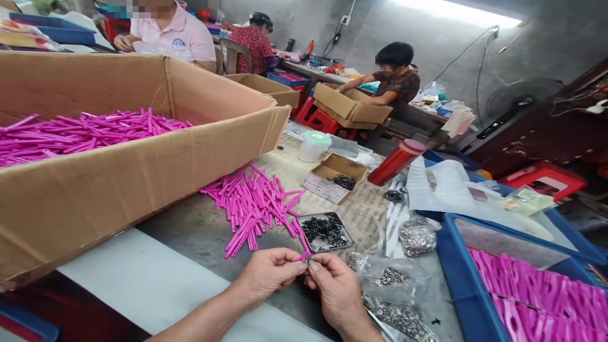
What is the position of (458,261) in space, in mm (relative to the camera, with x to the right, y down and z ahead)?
(292, 227, 420)

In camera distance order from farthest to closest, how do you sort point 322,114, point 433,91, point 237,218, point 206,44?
point 433,91, point 322,114, point 206,44, point 237,218

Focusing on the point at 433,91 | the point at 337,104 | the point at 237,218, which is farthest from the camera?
the point at 433,91

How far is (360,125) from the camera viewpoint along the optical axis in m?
1.50

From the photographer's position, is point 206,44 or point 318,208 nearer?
point 318,208

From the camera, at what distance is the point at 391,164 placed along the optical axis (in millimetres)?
605

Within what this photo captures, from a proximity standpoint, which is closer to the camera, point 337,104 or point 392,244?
point 392,244

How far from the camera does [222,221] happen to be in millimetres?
391

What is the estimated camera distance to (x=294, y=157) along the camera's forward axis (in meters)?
0.65

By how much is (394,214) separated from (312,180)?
24.9 centimetres

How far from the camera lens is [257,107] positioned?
0.43 metres

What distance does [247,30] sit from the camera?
184.4cm

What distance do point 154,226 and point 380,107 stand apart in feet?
4.73

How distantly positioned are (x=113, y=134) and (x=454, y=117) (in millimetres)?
2348

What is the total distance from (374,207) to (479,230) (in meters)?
0.23

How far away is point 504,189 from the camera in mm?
774

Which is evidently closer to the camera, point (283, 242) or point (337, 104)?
point (283, 242)

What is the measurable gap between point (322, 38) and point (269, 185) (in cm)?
277.7

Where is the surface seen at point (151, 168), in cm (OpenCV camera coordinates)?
(-16.4, -0.4, 21.9)

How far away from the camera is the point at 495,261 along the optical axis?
17.52 inches

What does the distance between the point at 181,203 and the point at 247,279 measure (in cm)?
24.2

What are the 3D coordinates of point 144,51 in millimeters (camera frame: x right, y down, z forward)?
(-516, -511, 646)

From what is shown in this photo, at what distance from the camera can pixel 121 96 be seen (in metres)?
0.42
